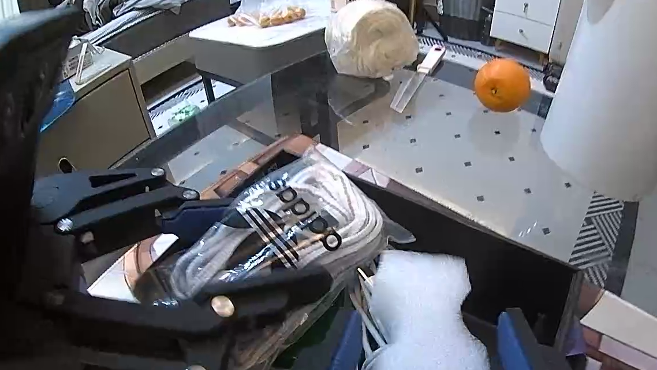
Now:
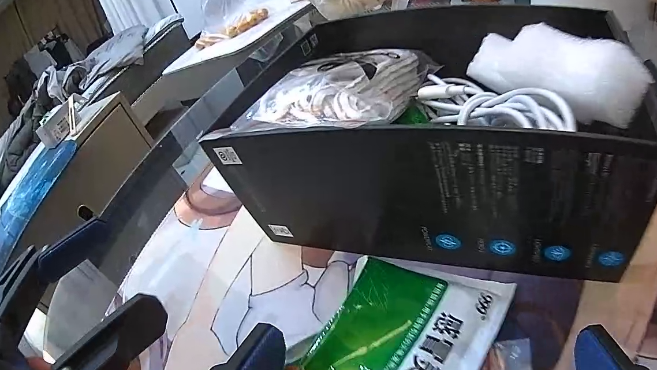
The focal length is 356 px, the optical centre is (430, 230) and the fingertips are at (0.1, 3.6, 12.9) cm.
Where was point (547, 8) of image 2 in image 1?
[496, 243]
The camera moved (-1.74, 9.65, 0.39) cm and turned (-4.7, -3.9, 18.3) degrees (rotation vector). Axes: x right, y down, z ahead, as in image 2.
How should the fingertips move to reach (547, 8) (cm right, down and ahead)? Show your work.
Match in image 1: (496, 243)
Lens distortion: too large to triangulate
Depth by eye ≈ 15.2 cm
Right of the camera ≈ 6.1 cm
Down from the camera ≈ -11.5 cm
Offset = (right, down, depth) - fingertips = (6.1, -11.5, 15.2) - (0.1, 3.6, 12.9) = (6.0, -15.1, 2.3) cm
Would closing now pinch that exact spot? no
